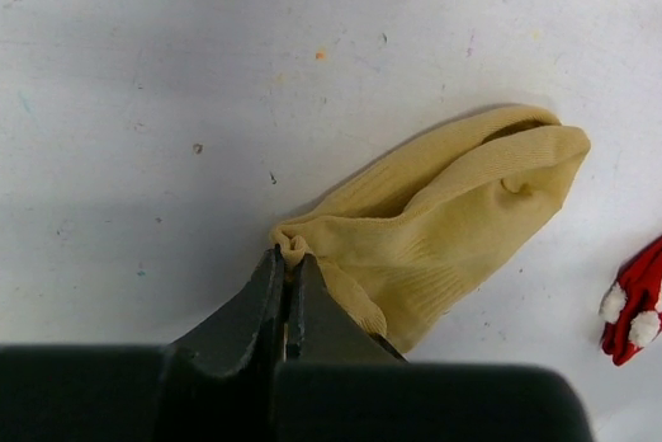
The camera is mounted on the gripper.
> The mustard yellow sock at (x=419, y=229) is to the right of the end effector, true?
Yep.
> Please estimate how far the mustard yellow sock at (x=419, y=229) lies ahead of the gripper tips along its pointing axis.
1.7 centimeters.
